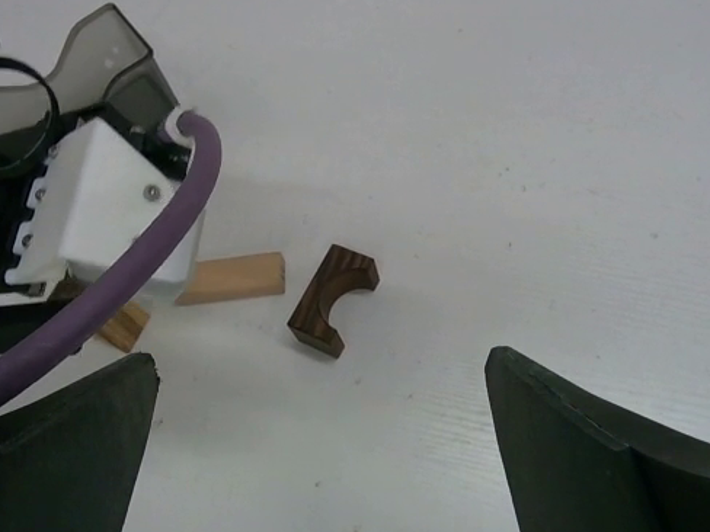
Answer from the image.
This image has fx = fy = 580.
<question>distance from point (10, 258) to point (658, 180)? [millimetres] Use a full sentence.</question>
<answer>distance from point (10, 258) to point (658, 180) is roughly 366 mm</answer>
<question>How far is point (665, 515) to point (479, 460)? [millimetres] Use a full sentence.</question>
<answer>The straight-line distance between point (665, 515) and point (479, 460) is 259 mm.</answer>
<question>At what distance from the camera does point (156, 51) appear? [millimetres] Use a full sentence.</question>
<answer>The camera is separated from point (156, 51) by 508 mm.</answer>
